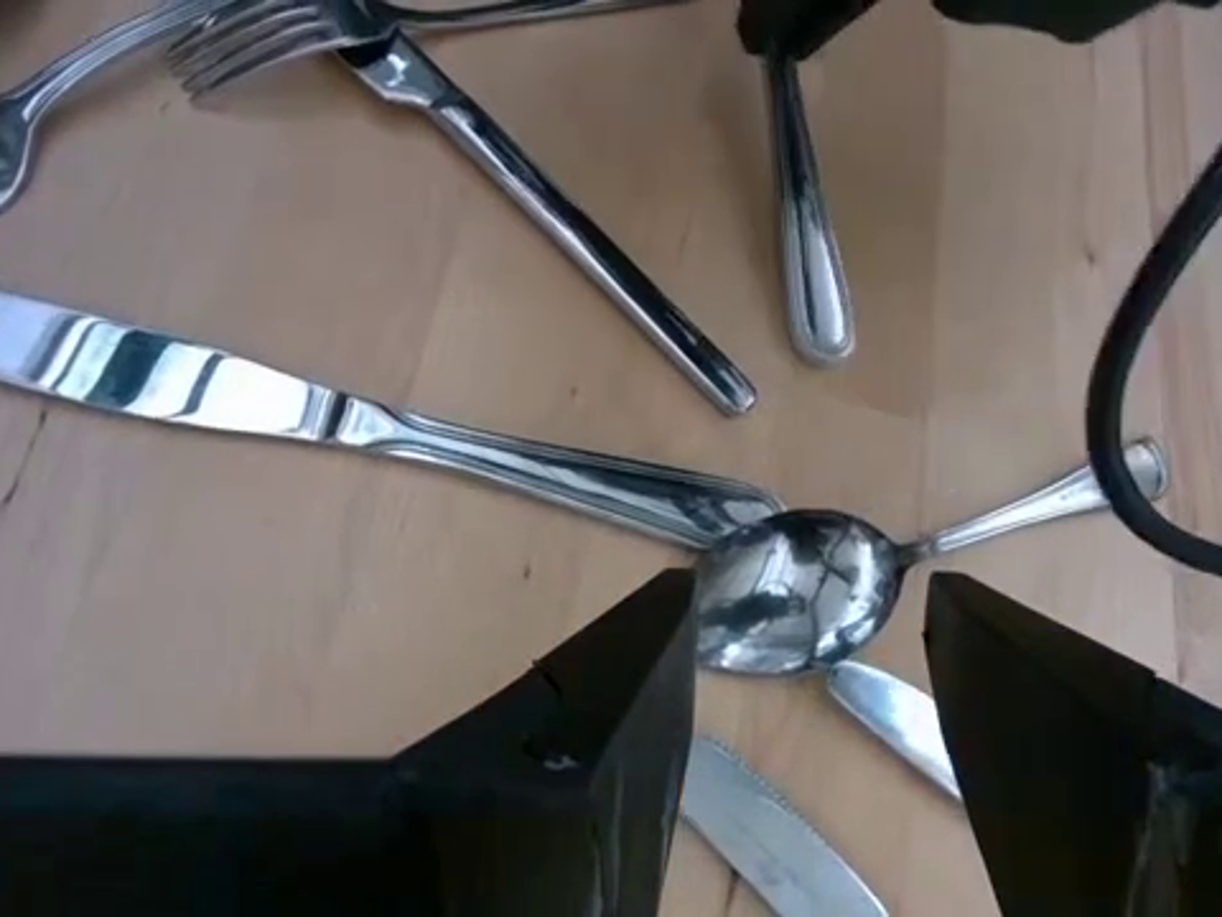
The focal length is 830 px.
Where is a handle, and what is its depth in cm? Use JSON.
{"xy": [815, 281], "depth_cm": 24.3}
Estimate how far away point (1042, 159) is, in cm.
29.9
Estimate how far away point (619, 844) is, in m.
0.069
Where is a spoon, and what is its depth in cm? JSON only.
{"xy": [798, 576], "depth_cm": 20.6}
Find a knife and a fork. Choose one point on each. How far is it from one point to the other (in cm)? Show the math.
Knife: pixel (765, 839), depth ≈ 19.1 cm
Fork: pixel (215, 52), depth ≈ 20.0 cm
Gap across the image ≈ 23.1 cm
Depth gap = 20.0 - 19.1 = 0.9 cm
Straight-line distance = √(gap across the image² + depth gap²) = √(23.1² + 0.9²) = 23.1 cm
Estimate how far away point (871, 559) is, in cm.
21.4
